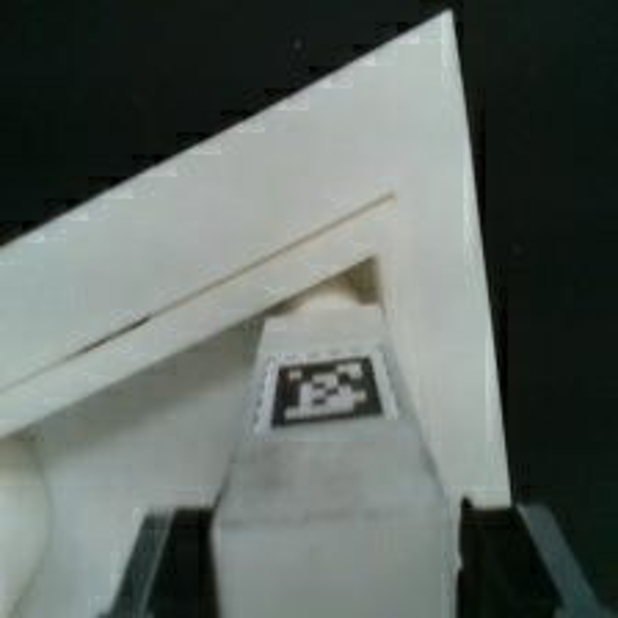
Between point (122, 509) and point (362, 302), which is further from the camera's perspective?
point (122, 509)

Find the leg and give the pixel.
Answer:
(326, 456)

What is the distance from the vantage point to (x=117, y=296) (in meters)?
0.119

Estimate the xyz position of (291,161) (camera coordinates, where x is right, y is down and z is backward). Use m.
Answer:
(-0.006, -0.021, -0.116)

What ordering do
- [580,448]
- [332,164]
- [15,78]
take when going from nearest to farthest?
1. [332,164]
2. [15,78]
3. [580,448]

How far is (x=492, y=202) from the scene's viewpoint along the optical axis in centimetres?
14.7

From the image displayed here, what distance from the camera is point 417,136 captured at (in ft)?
0.382

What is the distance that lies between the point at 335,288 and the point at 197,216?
0.130 ft

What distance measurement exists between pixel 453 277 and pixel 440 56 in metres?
0.033

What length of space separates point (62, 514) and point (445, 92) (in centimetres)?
14.8

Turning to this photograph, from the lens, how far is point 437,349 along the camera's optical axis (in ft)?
0.403

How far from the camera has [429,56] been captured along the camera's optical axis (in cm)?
11.5

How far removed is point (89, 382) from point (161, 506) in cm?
4.4

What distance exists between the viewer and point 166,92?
140mm

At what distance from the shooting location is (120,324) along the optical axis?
120 mm

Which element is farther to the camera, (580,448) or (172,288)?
(580,448)

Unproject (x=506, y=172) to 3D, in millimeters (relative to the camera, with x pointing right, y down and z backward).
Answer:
(64, -25, -146)

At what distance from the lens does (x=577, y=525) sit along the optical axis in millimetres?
162
